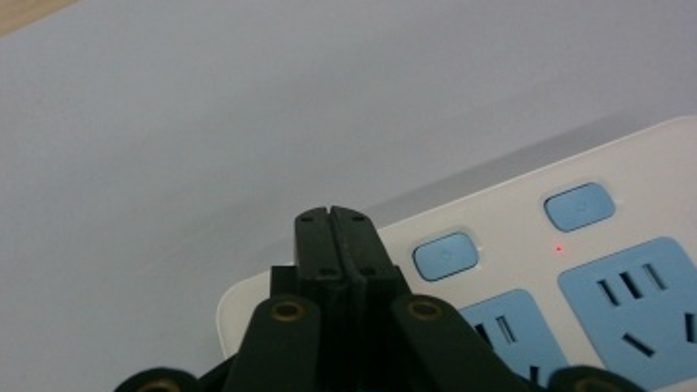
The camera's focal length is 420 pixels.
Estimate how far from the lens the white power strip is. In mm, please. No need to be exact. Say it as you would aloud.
One hundred twenty-three millimetres
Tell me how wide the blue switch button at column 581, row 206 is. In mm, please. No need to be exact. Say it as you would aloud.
Eleven millimetres
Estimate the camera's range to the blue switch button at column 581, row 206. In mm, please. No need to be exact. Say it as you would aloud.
One hundred twenty-four millimetres
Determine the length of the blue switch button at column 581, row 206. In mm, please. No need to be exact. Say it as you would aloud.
Eighteen millimetres
